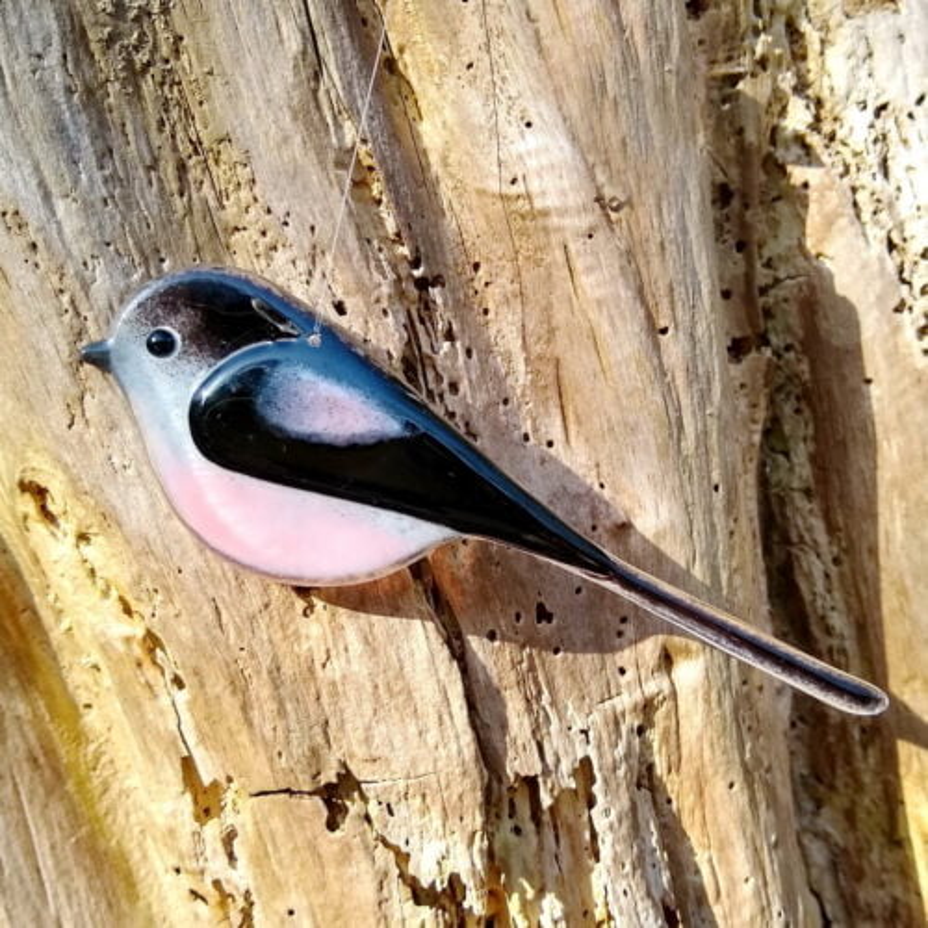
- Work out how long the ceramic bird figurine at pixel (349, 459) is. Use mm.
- 140mm
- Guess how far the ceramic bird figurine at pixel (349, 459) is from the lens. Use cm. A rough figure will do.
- 24cm
